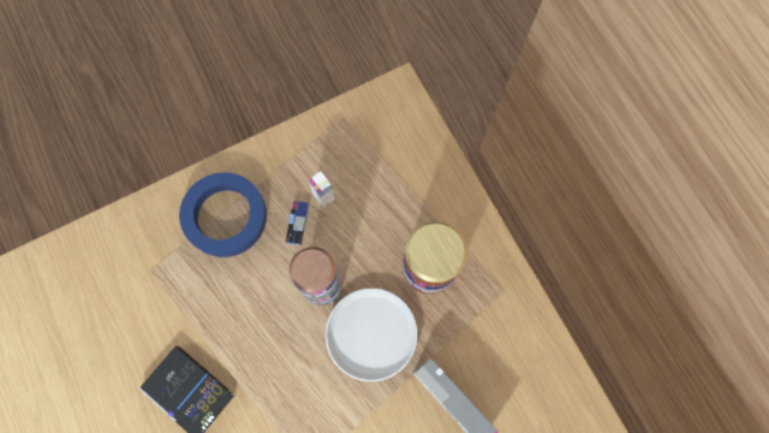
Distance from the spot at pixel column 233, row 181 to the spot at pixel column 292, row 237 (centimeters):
11.2 cm
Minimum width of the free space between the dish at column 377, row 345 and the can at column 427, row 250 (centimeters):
2.3 cm
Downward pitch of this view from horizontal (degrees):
75°
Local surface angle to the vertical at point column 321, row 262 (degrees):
89°
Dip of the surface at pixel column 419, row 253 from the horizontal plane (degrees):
0°
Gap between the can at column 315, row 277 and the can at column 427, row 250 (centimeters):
8.3 cm
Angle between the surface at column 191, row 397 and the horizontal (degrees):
0°
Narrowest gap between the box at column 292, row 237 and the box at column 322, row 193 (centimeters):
1.3 cm
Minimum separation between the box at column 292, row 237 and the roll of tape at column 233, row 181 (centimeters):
3.3 cm
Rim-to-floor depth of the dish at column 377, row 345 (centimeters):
1.5 cm
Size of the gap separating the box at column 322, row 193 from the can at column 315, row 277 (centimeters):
8.3 cm
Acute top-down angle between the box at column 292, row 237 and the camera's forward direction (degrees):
7°
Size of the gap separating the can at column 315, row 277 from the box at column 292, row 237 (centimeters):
3.6 cm
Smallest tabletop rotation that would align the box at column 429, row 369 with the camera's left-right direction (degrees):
47°
